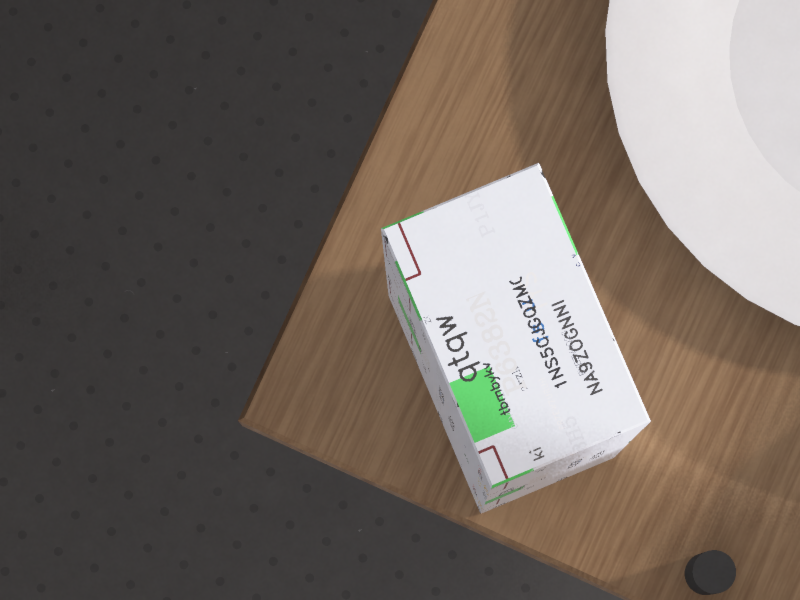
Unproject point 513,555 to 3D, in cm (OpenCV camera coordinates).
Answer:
(7.7, 17.4, 176.9)

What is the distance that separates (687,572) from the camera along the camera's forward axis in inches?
38.59

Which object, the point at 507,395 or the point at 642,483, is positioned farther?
the point at 642,483

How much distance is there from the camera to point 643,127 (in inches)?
39.15

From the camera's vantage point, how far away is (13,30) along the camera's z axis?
5.973 feet

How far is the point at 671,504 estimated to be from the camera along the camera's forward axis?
995mm

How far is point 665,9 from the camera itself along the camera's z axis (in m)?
1.006

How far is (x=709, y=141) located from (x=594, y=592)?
805 mm

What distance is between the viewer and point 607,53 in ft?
3.265

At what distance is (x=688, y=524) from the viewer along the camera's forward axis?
3.262 feet

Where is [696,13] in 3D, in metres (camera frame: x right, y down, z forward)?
(0.115, -0.112, 1.011)

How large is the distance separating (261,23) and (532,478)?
98.1 cm

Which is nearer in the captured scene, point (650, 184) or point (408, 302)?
point (408, 302)

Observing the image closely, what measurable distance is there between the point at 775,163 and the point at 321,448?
20.8 centimetres

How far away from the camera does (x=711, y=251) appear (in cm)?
98.6

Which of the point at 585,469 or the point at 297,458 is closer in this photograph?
the point at 585,469

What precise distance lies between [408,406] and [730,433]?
124 mm
